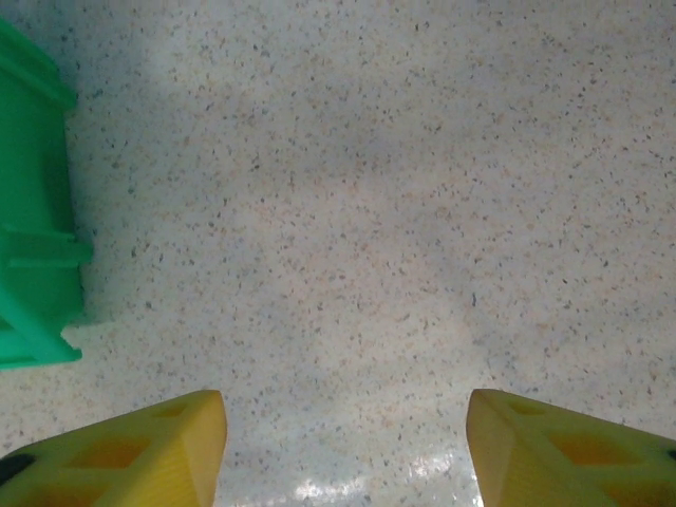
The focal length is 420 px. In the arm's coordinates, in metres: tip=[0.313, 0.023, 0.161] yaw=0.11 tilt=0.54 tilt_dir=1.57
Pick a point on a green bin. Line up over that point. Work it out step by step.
Green bin: pixel (40, 252)
Going straight down, the gripper lands at: (329, 336)
Error right in the picture ≈ -0.133 m
Error up in the picture ≈ 0.046 m
Picture right, in the arm's axes = (cos(yaw), sin(yaw)) = (cos(0.11), sin(0.11)) = (0.994, 0.110)
Picture up, in the arm's axes = (-sin(yaw), cos(yaw)) = (-0.110, 0.994)
Move = error right × picture right + error up × picture up = -0.133 × (0.994, 0.110) + 0.046 × (-0.110, 0.994) = (-0.137, 0.031) m
New position = tip + move = (0.313, 0.023) + (-0.137, 0.031) = (0.176, 0.054) m
Length of the move = √((-0.137)² + 0.031²) = 0.140 m
Lined up already (within 0.02 m)? 0.140 ≥ 0.02, so no
